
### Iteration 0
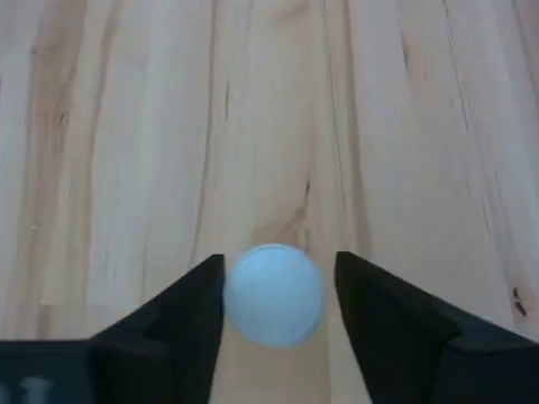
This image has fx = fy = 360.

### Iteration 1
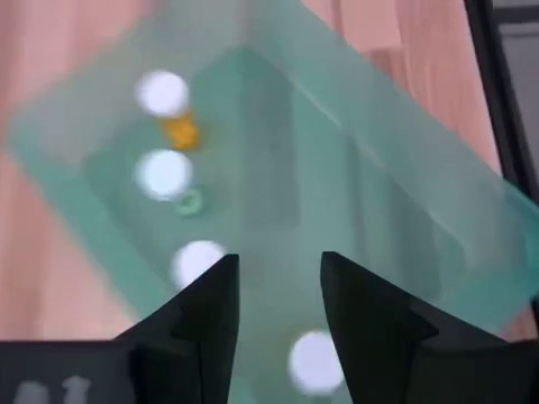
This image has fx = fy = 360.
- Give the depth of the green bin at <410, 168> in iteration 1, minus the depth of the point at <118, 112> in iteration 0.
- 6.1 centimeters
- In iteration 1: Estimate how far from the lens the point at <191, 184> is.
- 25.4 centimeters
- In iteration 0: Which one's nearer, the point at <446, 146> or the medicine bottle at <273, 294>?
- the medicine bottle at <273, 294>
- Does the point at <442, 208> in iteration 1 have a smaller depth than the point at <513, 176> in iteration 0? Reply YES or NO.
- NO
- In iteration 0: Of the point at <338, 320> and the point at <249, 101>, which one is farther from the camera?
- the point at <249, 101>
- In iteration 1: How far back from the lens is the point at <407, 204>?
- 25.2 centimeters
